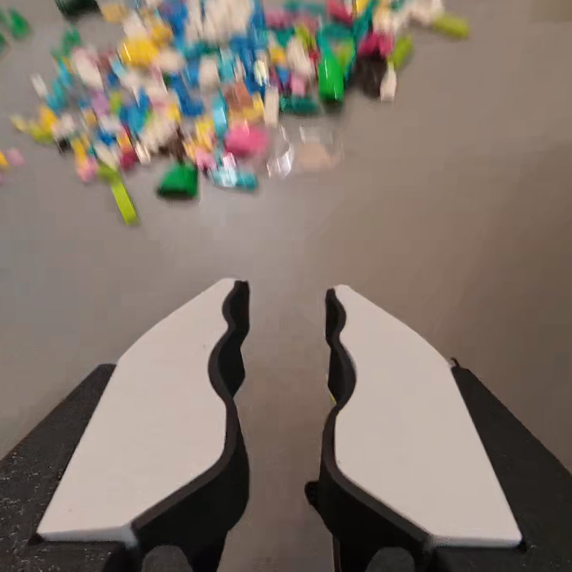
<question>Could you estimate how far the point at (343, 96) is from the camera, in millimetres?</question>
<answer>293 millimetres</answer>
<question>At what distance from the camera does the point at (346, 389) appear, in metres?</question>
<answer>0.091 metres</answer>
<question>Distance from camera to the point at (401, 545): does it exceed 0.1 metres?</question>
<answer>nope</answer>
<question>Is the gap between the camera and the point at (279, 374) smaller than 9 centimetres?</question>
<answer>nope</answer>
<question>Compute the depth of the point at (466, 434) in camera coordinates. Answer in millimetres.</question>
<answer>76 millimetres</answer>
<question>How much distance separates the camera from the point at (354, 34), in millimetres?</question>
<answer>310 millimetres</answer>
